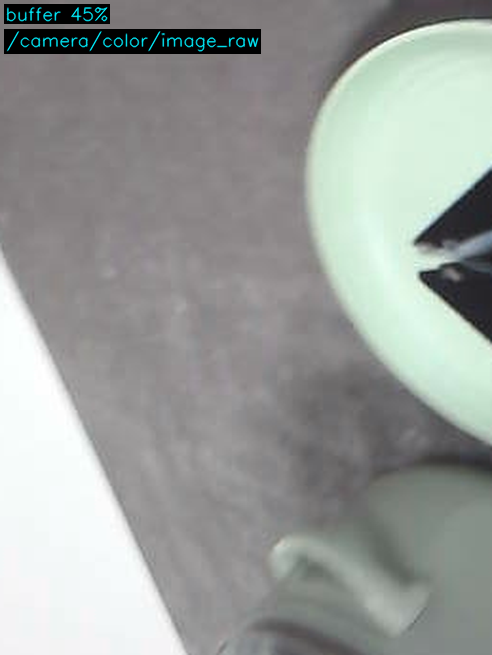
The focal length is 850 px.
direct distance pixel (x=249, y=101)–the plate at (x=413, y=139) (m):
0.110
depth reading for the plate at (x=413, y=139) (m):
0.369
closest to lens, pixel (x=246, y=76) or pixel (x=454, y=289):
pixel (x=454, y=289)
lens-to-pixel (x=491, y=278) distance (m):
0.103
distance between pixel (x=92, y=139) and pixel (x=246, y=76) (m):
0.182
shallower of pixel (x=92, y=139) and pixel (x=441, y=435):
pixel (x=441, y=435)
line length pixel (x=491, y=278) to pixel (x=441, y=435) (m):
0.387
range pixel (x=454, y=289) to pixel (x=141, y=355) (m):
0.605
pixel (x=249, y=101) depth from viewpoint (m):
0.443
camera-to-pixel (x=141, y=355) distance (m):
0.708
